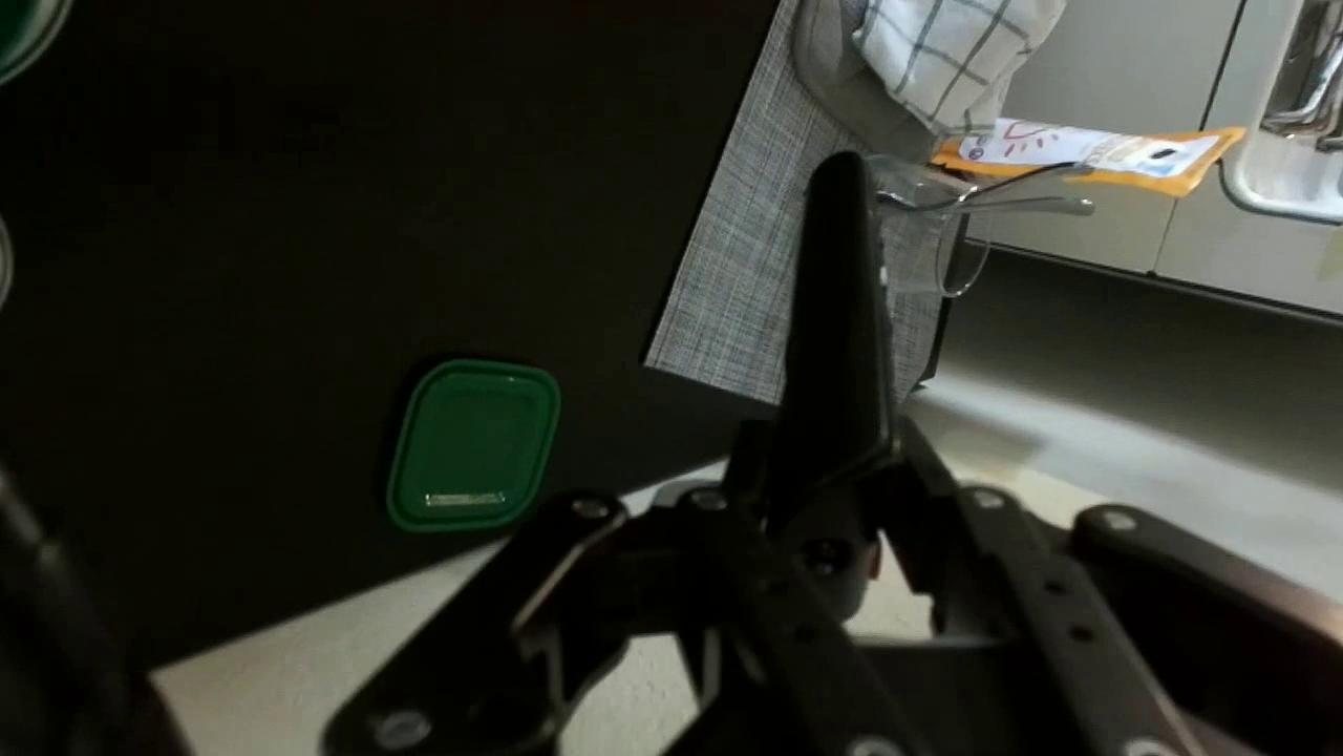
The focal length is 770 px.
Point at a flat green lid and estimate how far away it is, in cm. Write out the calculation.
Location: (473, 447)
Edges: (452, 531), (495, 361)
Size in pixels = √((495 - 452)² + (531 - 361)²) = 175 px
Real size ≈ 9.3 cm
Distance = focal length · real size / size in pixels = 770 · 9.3 / 175 = 40.9 cm
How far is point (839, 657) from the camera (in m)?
0.08
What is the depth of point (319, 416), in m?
0.34
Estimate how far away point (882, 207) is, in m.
0.52
